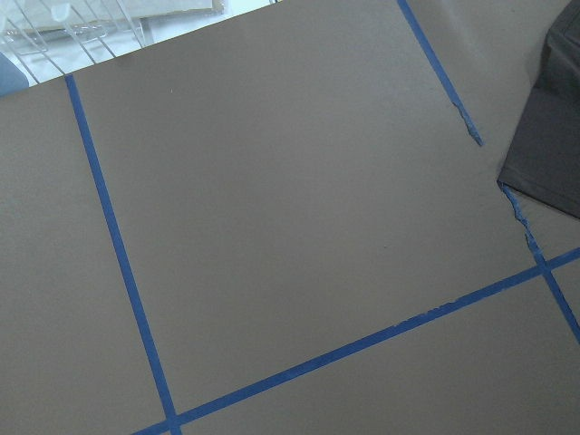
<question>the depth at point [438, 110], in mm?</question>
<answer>479 mm</answer>
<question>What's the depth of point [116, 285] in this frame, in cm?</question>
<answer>43.5 cm</answer>
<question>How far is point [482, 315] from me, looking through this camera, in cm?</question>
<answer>42.6 cm</answer>
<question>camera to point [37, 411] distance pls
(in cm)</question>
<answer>40.7 cm</answer>
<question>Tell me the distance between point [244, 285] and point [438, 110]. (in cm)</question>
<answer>29.2 cm</answer>
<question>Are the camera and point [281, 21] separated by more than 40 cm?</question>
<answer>Yes</answer>
